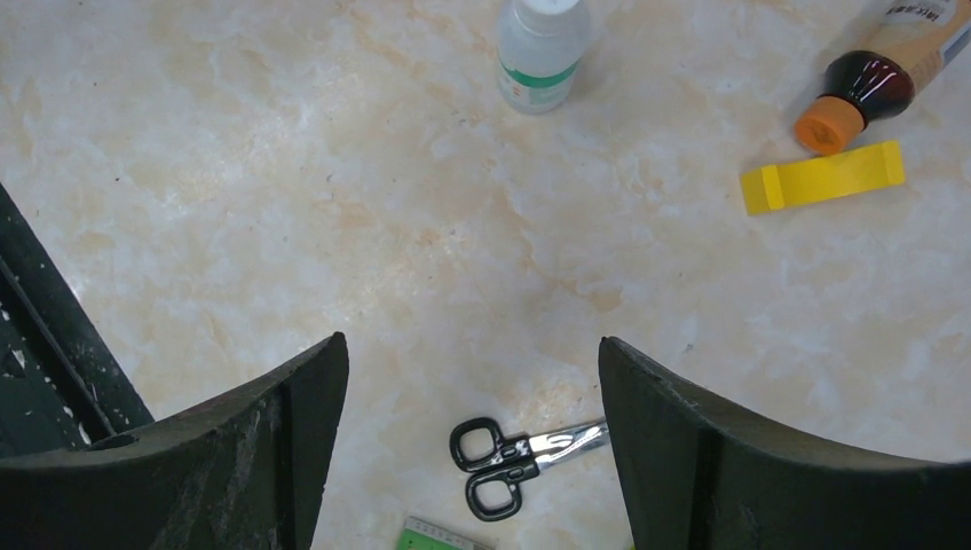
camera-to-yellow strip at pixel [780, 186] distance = 28 centimeters
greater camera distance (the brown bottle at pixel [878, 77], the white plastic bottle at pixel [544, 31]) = the brown bottle
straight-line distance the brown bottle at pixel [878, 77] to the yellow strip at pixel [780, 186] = 7 centimeters
